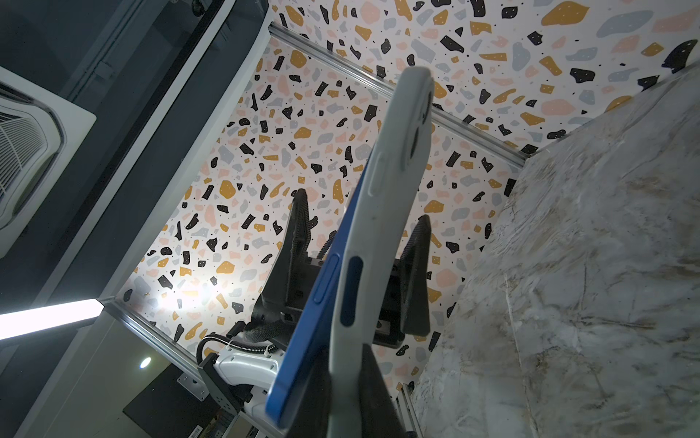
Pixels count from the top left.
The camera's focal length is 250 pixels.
Give me the depth of the pale grey phone case @ (382, 212). A rough figure will do. Don't guess: give NOT_FOUND if it isn't shown.
Answer:
8 centimeters.
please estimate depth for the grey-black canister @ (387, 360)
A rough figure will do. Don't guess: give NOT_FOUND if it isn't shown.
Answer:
NOT_FOUND
Depth of the point at (545, 339) from the viewer? A rough figure will do.
Answer:
36 centimeters, roughly.
